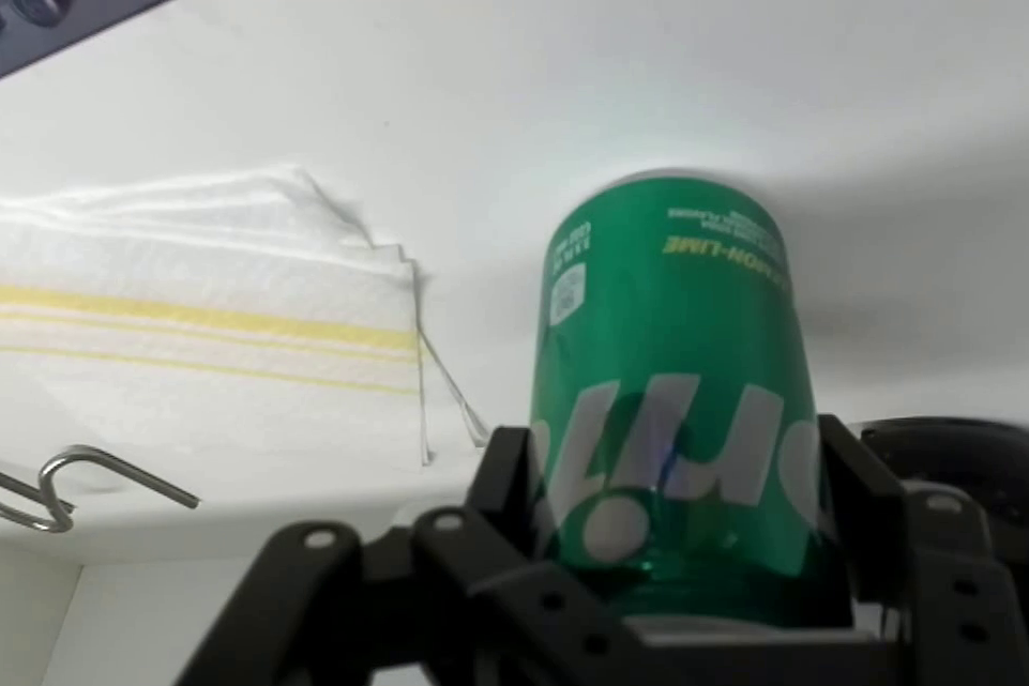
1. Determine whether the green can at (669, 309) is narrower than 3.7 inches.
Yep.
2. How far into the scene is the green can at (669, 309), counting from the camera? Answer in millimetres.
148 millimetres.
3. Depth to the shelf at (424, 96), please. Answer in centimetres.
15.9 centimetres.
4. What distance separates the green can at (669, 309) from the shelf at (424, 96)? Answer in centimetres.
6.6 centimetres.
